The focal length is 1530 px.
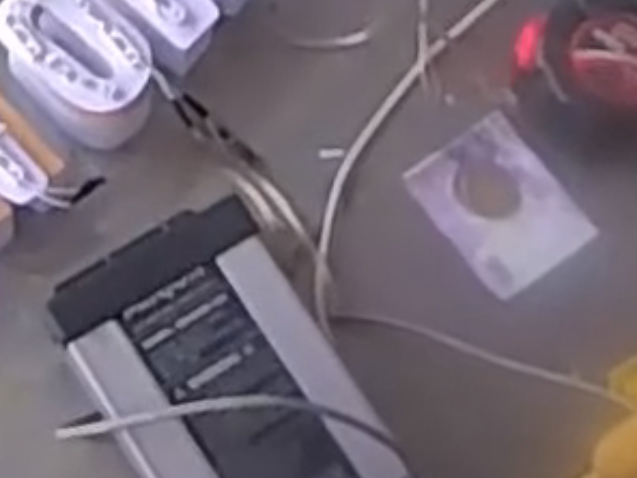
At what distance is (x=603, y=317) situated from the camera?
0.806 meters

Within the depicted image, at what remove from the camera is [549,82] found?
0.800 meters

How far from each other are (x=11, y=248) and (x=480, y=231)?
0.792 ft

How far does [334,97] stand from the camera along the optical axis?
0.818m

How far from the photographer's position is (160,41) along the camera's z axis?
0.773m

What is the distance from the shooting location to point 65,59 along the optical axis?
763 millimetres

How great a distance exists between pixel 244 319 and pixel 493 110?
0.190 metres

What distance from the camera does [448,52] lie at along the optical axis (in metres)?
0.827

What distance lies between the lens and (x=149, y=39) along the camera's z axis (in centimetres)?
77.1

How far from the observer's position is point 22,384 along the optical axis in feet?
2.485

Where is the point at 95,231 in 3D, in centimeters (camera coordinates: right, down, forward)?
(-11.6, -0.4, 79.1)

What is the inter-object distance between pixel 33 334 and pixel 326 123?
0.190 m

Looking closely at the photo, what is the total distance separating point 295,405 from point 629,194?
9.06 inches

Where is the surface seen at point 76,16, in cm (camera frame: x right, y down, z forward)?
(-12.2, -11.4, 76.9)

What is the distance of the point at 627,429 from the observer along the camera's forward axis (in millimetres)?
758

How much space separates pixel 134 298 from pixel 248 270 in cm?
5.8

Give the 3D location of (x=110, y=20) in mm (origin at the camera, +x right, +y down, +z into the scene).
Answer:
(-105, -111, 769)
